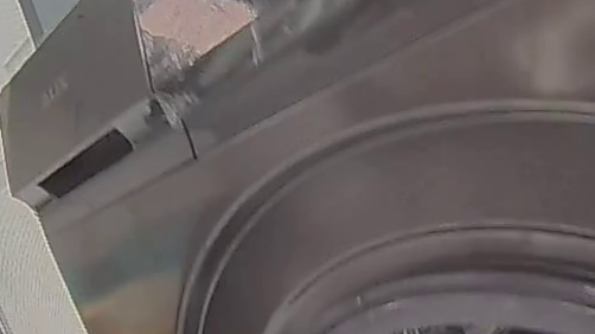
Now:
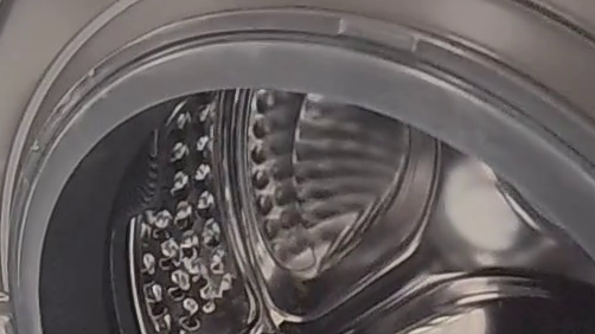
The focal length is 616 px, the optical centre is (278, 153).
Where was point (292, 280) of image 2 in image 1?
out of view
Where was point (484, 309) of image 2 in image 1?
out of view
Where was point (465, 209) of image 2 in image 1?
out of view
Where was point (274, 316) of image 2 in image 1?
out of view
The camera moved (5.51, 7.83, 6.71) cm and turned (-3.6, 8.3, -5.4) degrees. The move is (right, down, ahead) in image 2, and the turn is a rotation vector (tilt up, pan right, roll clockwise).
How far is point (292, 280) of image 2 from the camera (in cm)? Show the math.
In image 1: out of view, so can't triangulate
Depth ≈ 57.5 cm
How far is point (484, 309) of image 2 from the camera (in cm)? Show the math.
In image 1: out of view, so can't triangulate
Depth ≈ 46.9 cm
